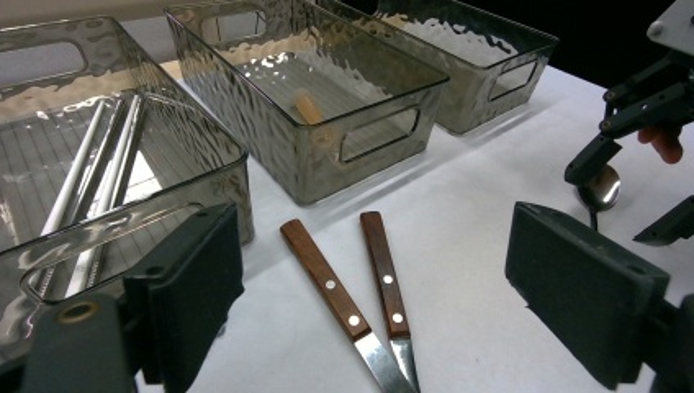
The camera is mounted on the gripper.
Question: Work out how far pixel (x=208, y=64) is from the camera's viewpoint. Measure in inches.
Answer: Pixel (x=208, y=64) sits about 12 in away.

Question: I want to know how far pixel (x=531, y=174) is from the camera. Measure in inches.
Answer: That's 13 in.

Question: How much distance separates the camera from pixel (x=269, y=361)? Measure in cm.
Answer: It's about 19 cm away.

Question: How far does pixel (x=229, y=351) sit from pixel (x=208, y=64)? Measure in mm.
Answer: Approximately 243 mm.

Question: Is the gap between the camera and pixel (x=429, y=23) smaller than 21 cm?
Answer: No

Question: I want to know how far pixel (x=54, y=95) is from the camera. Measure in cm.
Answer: Pixel (x=54, y=95) sits about 34 cm away.

